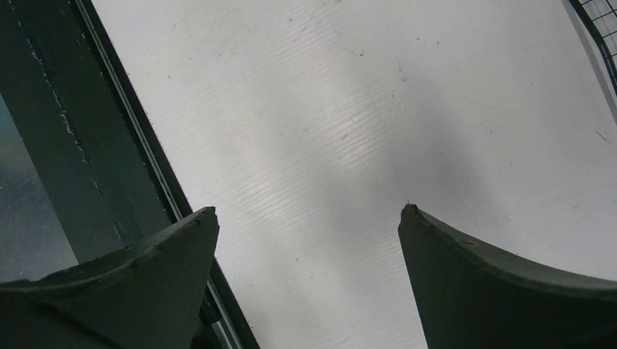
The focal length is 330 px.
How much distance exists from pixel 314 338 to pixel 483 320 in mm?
266

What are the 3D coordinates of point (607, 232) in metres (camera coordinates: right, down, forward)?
(0.236, 0.045, 0.252)

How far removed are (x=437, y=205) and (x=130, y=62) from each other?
32.8 centimetres

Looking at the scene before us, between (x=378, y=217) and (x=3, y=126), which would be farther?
(x=3, y=126)

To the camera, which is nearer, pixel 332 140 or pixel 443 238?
pixel 443 238

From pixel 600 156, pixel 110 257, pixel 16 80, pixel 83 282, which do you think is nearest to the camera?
pixel 83 282

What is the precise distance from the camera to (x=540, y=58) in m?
0.253

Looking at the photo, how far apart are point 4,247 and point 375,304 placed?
43.5 cm

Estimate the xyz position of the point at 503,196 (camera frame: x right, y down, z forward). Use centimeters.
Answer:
(16.1, 1.8, 26.6)

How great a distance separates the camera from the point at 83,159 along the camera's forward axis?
13.79 inches

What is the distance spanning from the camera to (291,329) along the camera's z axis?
314 mm

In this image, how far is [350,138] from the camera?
288 mm

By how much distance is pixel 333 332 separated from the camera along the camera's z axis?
1.001ft

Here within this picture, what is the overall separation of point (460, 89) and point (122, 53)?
0.326 m

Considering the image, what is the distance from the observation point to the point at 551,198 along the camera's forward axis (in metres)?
0.258

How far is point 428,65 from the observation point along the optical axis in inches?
10.64

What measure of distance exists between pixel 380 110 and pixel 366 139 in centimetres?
2.7

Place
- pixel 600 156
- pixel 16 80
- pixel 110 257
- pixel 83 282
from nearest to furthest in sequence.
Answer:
1. pixel 83 282
2. pixel 110 257
3. pixel 600 156
4. pixel 16 80

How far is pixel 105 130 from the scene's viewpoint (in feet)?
1.122

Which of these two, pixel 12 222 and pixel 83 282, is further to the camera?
pixel 12 222

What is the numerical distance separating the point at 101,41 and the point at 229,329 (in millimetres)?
328

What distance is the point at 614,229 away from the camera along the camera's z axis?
251 mm

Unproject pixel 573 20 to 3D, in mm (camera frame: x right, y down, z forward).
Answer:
(204, -118, 247)
